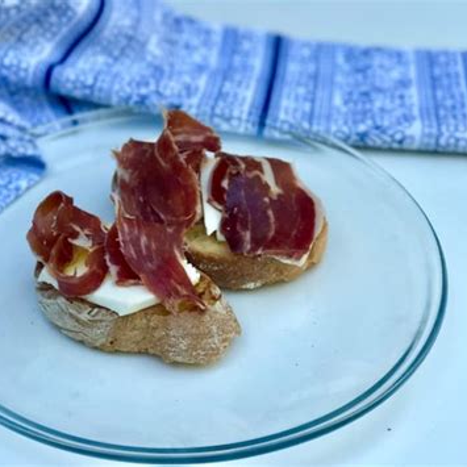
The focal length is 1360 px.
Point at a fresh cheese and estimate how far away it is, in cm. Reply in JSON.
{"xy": [121, 292], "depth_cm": 54.5}
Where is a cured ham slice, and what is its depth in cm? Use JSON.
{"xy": [157, 217], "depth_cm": 59.2}
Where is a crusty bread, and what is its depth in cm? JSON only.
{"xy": [146, 326], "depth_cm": 54.6}
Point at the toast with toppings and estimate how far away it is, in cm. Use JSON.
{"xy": [125, 284], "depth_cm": 54.6}
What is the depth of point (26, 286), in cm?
58.7
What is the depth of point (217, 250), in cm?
58.6
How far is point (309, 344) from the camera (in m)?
0.554
